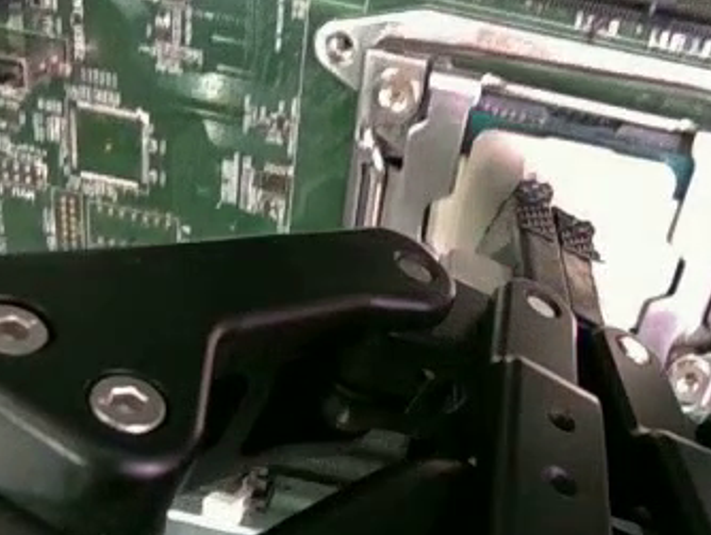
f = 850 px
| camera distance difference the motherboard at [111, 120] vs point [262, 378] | 8.3 cm |
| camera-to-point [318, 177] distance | 17.4 cm |
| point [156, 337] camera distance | 8.2 cm |
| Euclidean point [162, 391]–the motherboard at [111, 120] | 11.5 cm |
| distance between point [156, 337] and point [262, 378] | 1.7 cm |
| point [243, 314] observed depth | 9.1 cm |
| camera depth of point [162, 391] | 7.7 cm |
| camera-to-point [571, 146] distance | 15.1 cm |
